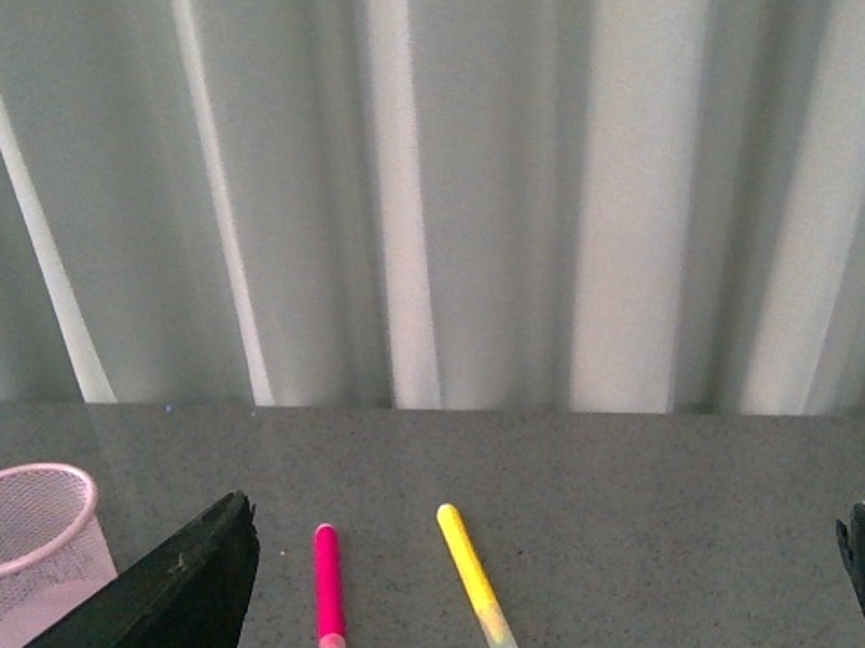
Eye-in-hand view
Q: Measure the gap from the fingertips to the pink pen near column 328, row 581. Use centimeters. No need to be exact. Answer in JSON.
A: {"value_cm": 39}
